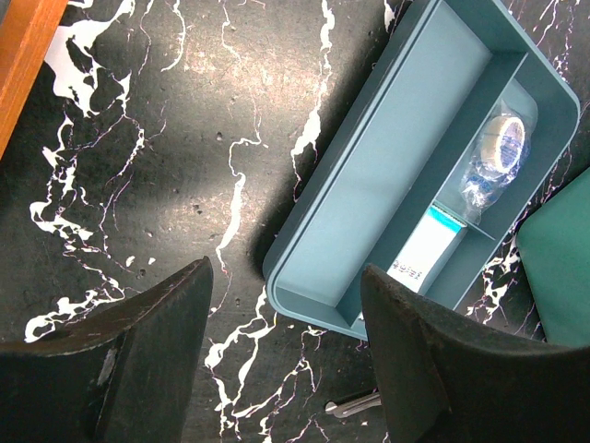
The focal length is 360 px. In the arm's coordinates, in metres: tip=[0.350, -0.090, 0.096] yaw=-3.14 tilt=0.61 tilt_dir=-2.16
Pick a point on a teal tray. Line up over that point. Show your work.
Teal tray: pixel (457, 55)
Going straight down, the gripper lands at: (239, 210)
Gap right in the image ≈ 0.144 m
Gap up in the image ≈ 0.089 m
Image right, in the arm's axes = (cos(yaw), sin(yaw)) = (cos(-3.14), sin(-3.14)) = (-1.000, -0.002)
Image up, in the arm's axes = (-sin(yaw), cos(yaw)) = (0.002, -1.000)
Move = gap right × image right + gap up × image up = 0.144 × (-1.000, -0.002) + 0.089 × (0.002, -1.000) = (-0.144, -0.089) m
New position = tip + move = (0.350, -0.090) + (-0.144, -0.089) = (0.206, -0.179) m
Distance to move = √((-0.144)² + (-0.089)²) = 0.169 m
Lined up before moving (within 0.02 m)? 0.169 ≥ 0.02, so no
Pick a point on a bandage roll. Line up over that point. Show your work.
Bandage roll: pixel (502, 140)
Going straight down, the gripper lands at: (239, 210)
Gap right in the image ≈ 0.176 m
Gap up in the image ≈ 0.037 m
Image right, in the arm's axes = (cos(yaw), sin(yaw)) = (cos(-3.14), sin(-3.14)) = (-1.000, -0.002)
Image up, in the arm's axes = (-sin(yaw), cos(yaw)) = (0.002, -1.000)
Move = gap right × image right + gap up × image up = 0.176 × (-1.000, -0.002) + 0.037 × (0.002, -1.000) = (-0.176, -0.037) m
New position = tip + move = (0.350, -0.090) + (-0.176, -0.037) = (0.174, -0.127) m
Distance to move = √((-0.176)² + (-0.037)²) = 0.180 m
Lined up before moving (within 0.02 m)? 0.180 ≥ 0.02, so no
